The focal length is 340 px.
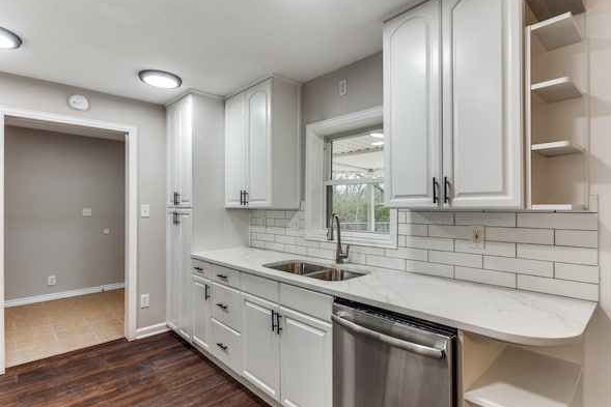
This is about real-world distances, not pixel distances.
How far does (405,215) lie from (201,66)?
1.87 meters

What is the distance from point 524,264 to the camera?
162cm

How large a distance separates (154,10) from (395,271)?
2.07 metres

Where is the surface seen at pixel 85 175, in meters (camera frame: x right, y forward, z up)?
(-3.17, 4.95, 0.41)

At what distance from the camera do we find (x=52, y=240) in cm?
471

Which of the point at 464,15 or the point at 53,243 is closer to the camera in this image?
the point at 464,15

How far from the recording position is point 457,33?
61.3 inches

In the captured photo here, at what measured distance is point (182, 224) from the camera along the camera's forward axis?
327 centimetres

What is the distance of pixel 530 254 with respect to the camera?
1.60 metres

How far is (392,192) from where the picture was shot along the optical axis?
184 cm

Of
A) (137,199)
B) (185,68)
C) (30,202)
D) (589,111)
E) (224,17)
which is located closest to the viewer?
(589,111)

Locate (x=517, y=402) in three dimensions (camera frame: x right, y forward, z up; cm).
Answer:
(77, 120, -72)

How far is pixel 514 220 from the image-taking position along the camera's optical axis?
166cm

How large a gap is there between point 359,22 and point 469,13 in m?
0.63

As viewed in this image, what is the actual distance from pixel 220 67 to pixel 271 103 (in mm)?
463

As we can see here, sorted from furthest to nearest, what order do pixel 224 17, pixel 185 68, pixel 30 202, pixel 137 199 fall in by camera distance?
pixel 30 202, pixel 137 199, pixel 185 68, pixel 224 17

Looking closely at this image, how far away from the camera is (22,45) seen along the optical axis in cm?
223

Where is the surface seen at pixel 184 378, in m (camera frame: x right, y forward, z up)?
(-0.92, 2.61, -1.34)

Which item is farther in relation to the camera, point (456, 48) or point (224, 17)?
point (224, 17)

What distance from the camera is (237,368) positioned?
2465 mm

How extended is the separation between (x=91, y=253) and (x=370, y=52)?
483 centimetres

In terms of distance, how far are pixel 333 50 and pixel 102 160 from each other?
4.27 m

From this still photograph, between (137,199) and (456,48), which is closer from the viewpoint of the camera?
(456,48)
